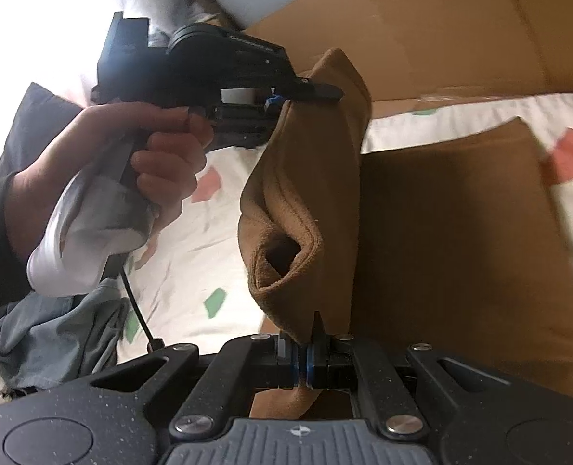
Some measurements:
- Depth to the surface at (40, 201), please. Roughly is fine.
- 7 inches.
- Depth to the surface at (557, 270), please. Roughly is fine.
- 8 inches.
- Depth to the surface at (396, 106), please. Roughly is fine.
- 20 inches.
